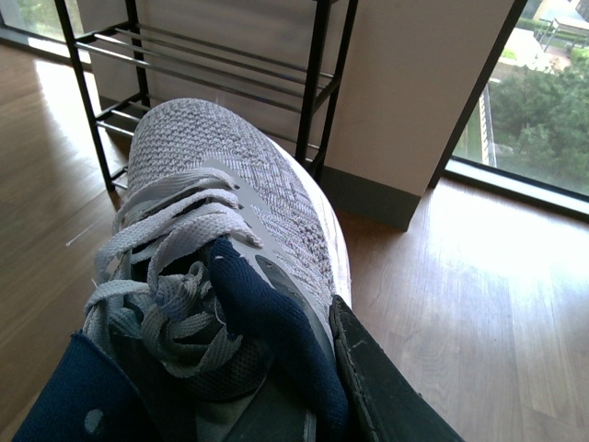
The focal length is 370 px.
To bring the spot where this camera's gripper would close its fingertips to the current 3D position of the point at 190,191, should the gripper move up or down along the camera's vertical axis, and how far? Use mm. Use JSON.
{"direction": "up", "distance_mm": 34}

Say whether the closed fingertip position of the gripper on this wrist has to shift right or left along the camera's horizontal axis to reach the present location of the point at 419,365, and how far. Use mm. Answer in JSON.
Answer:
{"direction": "right", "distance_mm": 226}

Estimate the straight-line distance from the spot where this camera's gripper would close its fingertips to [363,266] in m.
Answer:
0.76

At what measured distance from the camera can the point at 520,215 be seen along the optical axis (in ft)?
3.61

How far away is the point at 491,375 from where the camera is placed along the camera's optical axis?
0.69m

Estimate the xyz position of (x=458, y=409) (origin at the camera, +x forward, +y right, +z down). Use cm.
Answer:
(63.6, 28.7, 32.2)

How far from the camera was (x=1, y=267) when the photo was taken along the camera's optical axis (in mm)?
727

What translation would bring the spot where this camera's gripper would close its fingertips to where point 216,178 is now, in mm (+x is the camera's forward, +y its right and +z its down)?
(33, -36, -40)

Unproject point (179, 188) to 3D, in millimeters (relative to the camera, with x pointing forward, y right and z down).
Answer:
(126, -39, -13)

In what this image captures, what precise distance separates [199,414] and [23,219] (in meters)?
0.95

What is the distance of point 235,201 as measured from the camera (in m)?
0.12

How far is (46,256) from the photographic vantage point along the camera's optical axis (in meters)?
0.76

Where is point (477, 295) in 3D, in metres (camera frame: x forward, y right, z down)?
(0.830, 0.415, 0.159)

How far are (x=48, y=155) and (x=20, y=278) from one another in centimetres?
45.3

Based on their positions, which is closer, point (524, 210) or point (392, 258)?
point (392, 258)

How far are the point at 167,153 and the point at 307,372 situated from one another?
126 millimetres

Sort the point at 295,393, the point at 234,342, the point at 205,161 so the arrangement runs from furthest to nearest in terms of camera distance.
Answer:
the point at 205,161, the point at 234,342, the point at 295,393

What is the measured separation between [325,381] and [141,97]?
3.299ft

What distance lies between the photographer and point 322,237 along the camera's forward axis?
0.452 feet

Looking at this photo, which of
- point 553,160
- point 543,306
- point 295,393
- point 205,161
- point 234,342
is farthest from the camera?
point 553,160

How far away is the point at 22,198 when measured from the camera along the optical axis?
0.88m

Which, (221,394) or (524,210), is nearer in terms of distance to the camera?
(221,394)

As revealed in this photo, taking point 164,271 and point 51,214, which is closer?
point 164,271

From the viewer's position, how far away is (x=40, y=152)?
102.3 cm

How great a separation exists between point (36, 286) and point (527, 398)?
95.6 centimetres

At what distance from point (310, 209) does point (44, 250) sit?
0.83 m

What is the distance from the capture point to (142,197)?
0.426 feet
